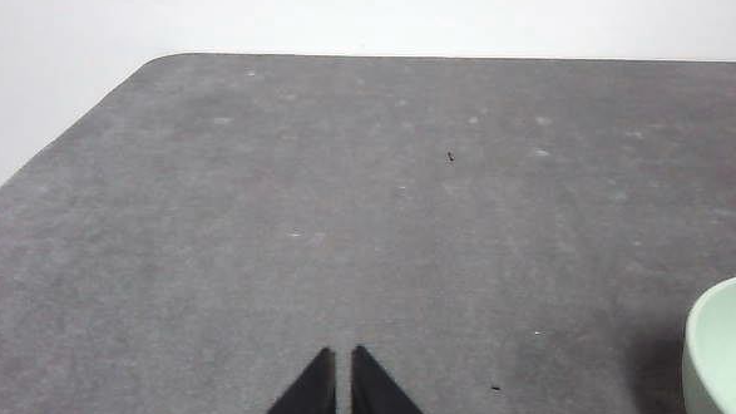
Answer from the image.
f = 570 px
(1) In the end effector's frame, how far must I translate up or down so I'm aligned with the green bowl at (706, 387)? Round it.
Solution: Shift 0.05 metres down.
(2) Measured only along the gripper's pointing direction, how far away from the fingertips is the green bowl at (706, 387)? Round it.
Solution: Roughly 0.06 metres.
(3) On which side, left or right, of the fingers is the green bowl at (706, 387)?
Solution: Right, judging by the image.
